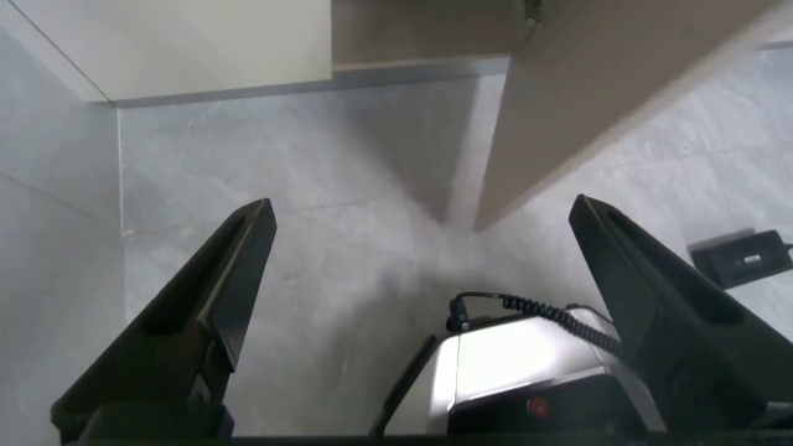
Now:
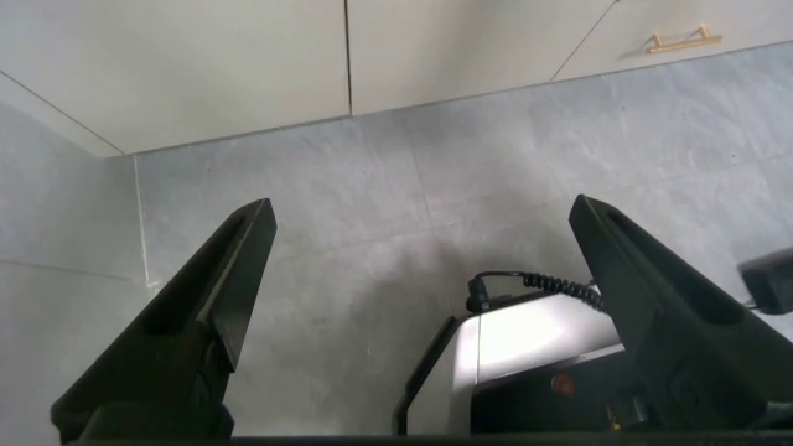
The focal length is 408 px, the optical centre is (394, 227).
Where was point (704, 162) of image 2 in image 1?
[659, 152]
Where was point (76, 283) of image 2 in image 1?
[53, 210]
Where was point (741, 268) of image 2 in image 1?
[690, 248]
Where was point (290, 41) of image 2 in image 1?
out of view
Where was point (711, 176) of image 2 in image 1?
[666, 165]
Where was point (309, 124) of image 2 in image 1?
[292, 92]
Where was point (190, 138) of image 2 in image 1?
[176, 89]
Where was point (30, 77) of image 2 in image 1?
out of view
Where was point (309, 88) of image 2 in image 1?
[293, 45]
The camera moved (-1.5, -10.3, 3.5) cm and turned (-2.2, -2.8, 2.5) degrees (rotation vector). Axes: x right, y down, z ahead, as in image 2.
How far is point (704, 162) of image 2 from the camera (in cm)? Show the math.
Same point in image 1: (659, 152)
Lens distortion: small
Without the rotation = (659, 152) rotated by (2.2, 2.8, -2.5) degrees = (687, 120)
Parallax in y = 120 - 162 = -42 px
Pixels from centre = 120 - 227 = -107 px
Depth = (focal length * move down - pixels from centre * move ahead) / parallax = (408 * (-10.3) - (-107) * 3.5) / (-42) = (-4202.4 - (-374.5)) / (-42) = -3827.9 / (-42) = 91.1 cm
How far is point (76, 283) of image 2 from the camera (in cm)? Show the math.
Same point in image 1: (53, 210)
Lens distortion: small
Without the rotation = (53, 210) rotated by (2.2, 2.8, -2.5) degrees = (84, 209)
Parallax in y = 209 - 283 = -74 px
Pixels from centre = 209 - 227 = -18 px
Depth = (focal length * move down - pixels from centre * move ahead) / parallax = (408 * (-10.3) - (-18) * 3.5) / (-74) = (-4202.4 - (-63)) / (-74) = -4139.4 / (-74) = 55.9 cm
